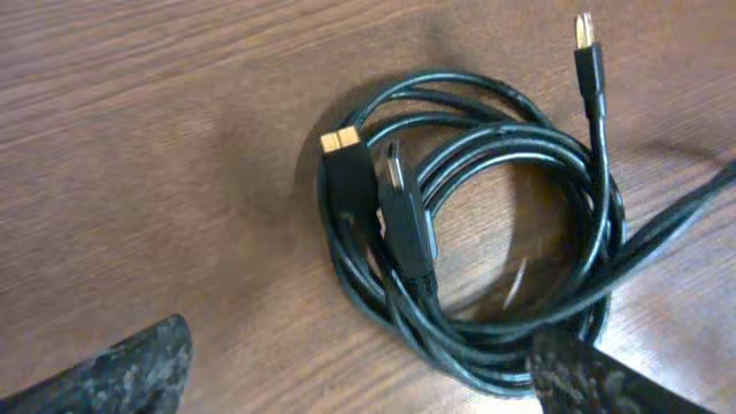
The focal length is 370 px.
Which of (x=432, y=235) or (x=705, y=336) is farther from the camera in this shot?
(x=705, y=336)

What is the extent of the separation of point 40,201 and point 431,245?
0.153 meters

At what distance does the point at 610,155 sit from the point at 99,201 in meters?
0.241

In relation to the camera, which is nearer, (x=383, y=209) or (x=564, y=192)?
(x=383, y=209)

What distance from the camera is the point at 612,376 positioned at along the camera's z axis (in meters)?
0.067

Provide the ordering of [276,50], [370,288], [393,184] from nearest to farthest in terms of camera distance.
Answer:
1. [393,184]
2. [370,288]
3. [276,50]

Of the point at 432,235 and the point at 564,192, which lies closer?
the point at 432,235

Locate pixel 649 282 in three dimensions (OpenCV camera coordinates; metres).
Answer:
(0.141, 0.037, 0.186)

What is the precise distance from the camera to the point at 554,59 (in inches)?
7.79

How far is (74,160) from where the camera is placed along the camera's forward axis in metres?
0.151

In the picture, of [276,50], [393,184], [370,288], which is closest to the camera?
[393,184]

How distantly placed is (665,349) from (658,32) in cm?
17.4

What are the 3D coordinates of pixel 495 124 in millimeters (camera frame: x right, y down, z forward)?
(53, -35, 158)

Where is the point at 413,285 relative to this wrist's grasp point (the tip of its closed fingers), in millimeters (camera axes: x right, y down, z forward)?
(17, -6, 39)

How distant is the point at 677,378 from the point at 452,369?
12.7 cm

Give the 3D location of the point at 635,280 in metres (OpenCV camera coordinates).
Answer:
(0.133, 0.036, 0.185)

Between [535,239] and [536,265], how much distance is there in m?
0.012

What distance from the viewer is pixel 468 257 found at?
172mm

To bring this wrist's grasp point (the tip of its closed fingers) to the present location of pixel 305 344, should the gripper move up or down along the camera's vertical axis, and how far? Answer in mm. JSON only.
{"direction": "down", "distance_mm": 23}

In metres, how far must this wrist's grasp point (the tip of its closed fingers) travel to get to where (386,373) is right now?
0.073

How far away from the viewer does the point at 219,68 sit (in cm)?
16.7

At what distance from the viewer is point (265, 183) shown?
0.532 feet

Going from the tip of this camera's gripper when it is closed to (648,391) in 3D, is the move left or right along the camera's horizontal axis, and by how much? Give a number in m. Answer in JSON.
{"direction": "right", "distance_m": 0.048}

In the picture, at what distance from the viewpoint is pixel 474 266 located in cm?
17.2

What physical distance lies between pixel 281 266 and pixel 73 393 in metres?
0.100

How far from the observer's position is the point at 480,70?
0.189 metres

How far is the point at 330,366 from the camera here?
0.155 m
